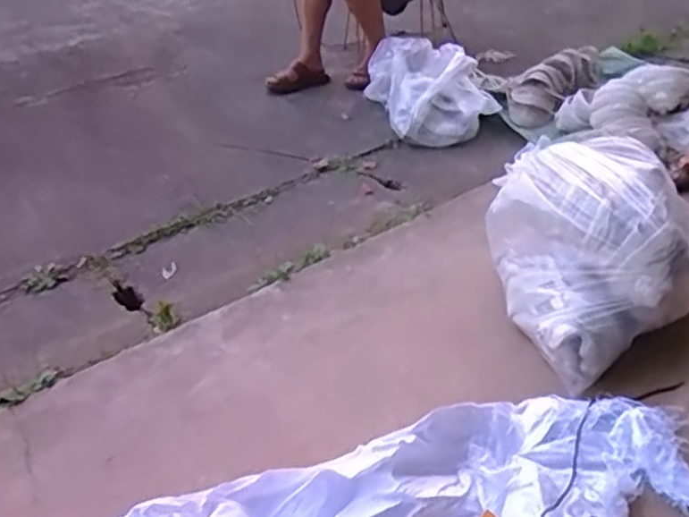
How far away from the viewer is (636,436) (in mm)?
1017

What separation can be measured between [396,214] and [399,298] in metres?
0.40

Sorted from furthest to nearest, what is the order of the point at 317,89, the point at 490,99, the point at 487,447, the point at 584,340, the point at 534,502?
the point at 317,89 > the point at 490,99 > the point at 584,340 > the point at 487,447 > the point at 534,502

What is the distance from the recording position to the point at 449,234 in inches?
66.62

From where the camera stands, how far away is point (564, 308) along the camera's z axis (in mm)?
1213

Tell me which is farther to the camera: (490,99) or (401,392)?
(490,99)

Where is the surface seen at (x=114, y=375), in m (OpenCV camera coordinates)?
(-0.451, 0.229, 1.348)

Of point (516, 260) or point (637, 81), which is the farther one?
point (637, 81)

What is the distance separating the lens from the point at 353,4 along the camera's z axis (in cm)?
263.4

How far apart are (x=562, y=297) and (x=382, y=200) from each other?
0.83 m

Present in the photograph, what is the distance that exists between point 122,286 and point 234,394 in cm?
59.0

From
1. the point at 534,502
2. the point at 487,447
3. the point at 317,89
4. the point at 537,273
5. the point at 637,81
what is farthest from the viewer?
the point at 317,89

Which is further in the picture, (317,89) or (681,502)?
(317,89)

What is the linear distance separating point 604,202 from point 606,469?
1.535 feet

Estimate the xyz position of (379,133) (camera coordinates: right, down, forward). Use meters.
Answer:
(0.131, -0.469, 2.575)

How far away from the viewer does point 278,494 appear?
101.7 cm

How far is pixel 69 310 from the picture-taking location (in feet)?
5.34

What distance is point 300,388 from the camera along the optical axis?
49.03 inches

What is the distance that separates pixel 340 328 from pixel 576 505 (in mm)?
662

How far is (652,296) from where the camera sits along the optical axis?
3.781 feet

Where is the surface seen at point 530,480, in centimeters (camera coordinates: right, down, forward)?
(25.4, 30.4, 93.5)

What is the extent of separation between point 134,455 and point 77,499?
11.0cm

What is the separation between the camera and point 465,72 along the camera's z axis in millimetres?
2454
